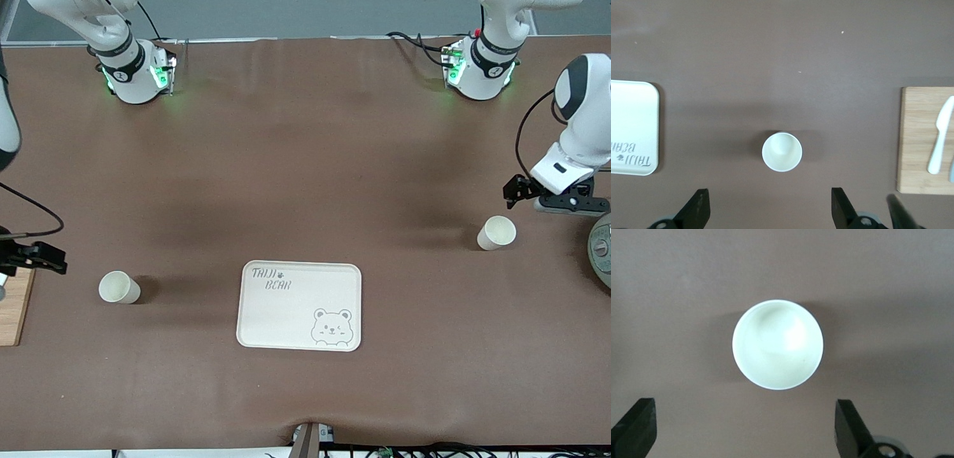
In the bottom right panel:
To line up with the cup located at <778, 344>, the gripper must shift right.
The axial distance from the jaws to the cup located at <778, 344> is 17.3cm.
